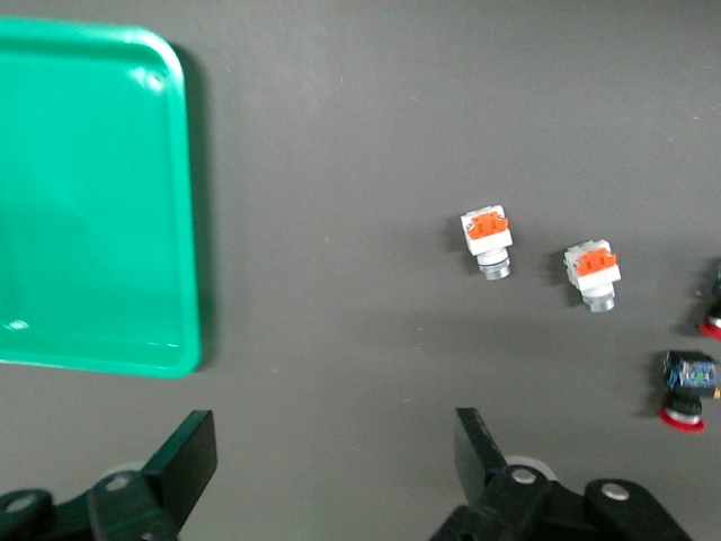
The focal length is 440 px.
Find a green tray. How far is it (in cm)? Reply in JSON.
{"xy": [98, 290], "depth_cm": 46.4}
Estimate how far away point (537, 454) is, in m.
0.49
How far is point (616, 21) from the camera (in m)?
0.35
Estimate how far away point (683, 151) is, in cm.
37.8
